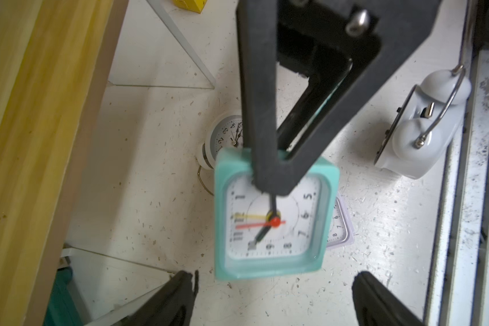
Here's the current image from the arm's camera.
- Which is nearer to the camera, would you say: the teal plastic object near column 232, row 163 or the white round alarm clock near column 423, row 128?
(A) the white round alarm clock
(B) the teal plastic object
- B
